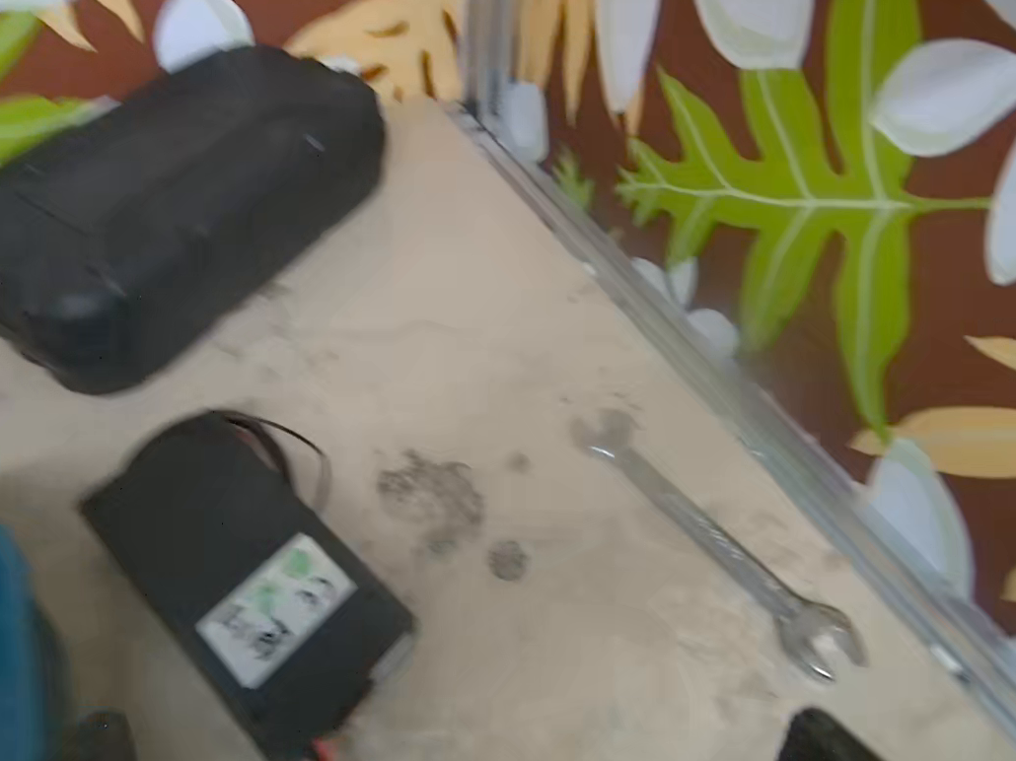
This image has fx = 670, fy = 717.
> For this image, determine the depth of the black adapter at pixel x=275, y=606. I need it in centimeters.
Somewhere near 25.5 centimeters.
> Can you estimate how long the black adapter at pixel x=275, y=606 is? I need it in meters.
Somewhere around 0.141 meters.
